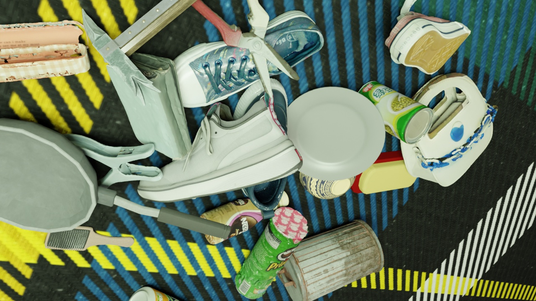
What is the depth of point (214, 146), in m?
0.515
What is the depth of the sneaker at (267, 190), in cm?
62.1
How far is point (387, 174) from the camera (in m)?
0.785
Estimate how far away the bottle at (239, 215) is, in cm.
70.4
